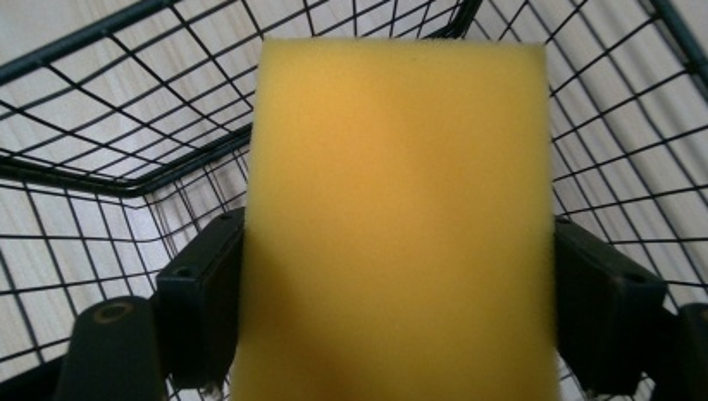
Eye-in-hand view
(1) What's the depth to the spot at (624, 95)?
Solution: Approximately 0.149 m
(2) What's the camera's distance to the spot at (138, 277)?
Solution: Approximately 0.141 m
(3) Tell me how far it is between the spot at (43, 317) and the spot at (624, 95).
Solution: Approximately 0.240 m
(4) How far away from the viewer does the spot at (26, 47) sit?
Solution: Approximately 0.149 m
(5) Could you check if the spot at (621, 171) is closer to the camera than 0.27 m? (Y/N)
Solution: Y
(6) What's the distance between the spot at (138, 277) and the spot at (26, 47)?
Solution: Approximately 0.105 m
